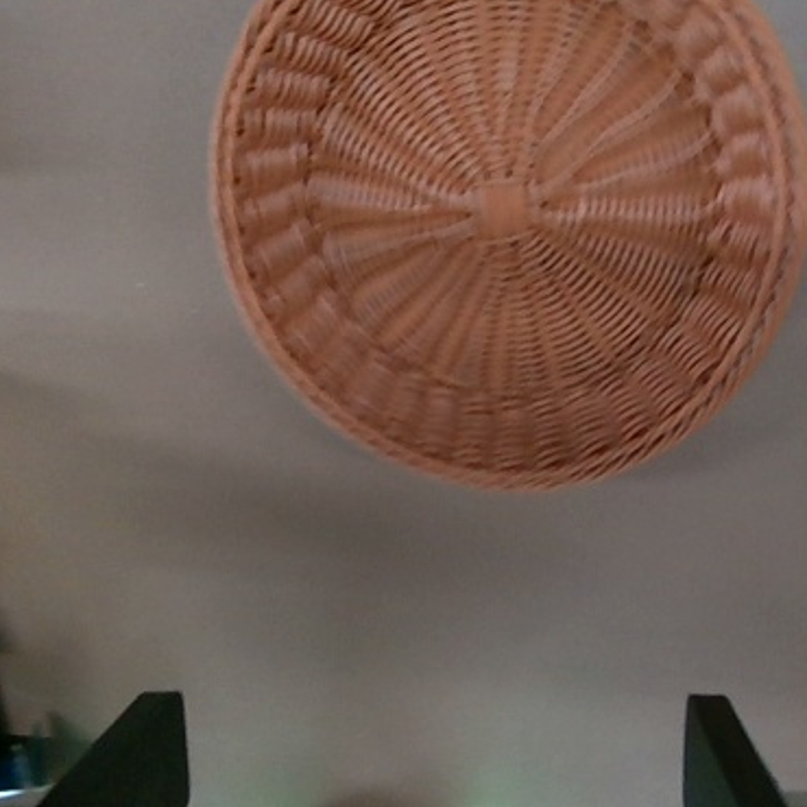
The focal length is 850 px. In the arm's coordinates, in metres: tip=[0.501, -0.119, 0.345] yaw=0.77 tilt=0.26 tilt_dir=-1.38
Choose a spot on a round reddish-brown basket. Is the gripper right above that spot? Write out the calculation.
Round reddish-brown basket: pixel (511, 140)
Where the gripper would land: (566, 306)
Offset right in the image ≈ -0.030 m
Offset up in the image ≈ 0.087 m
Image right, in the arm's axes = (cos(yaw), sin(yaw)) = (cos(0.77), sin(0.77)) = (0.718, 0.696)
Image up, in the arm's axes = (-sin(yaw), cos(yaw)) = (-0.696, 0.718)
Move = offset right · image right + offset up · image up = -0.030 · (0.718, 0.696) + 0.087 · (-0.696, 0.718) = (-0.082, 0.042) m
New position = tip + move = (0.501, -0.119) + (-0.082, 0.042) = (0.419, -0.077) m
Distance to move = √((-0.082)² + 0.042²) = 0.092 m
Lined up (within 0.02 m)? 0.092 ≥ 0.02, so no
